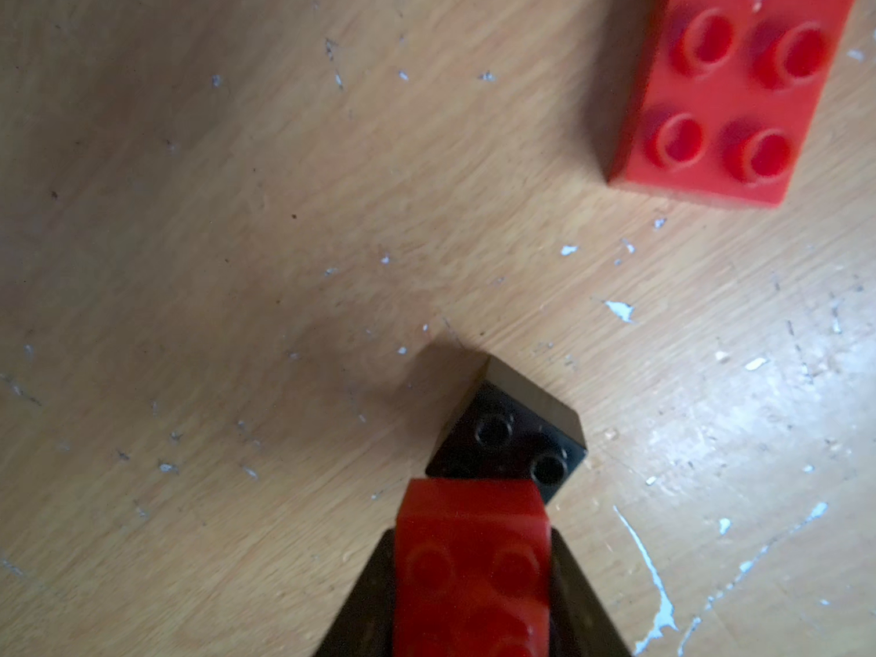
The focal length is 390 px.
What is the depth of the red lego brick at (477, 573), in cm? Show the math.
True size ≈ 3.1 cm
Edges: (395, 573), (549, 574)
Apparent size = sqrt((549 - 395)^2 + (574 - 573)^2) = 154 px
Depth = focal length * true size / apparent size = 390 * 3.1 / 154 = 7.9 cm
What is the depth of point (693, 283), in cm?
10.4
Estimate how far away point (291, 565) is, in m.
0.145
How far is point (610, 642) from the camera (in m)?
0.062
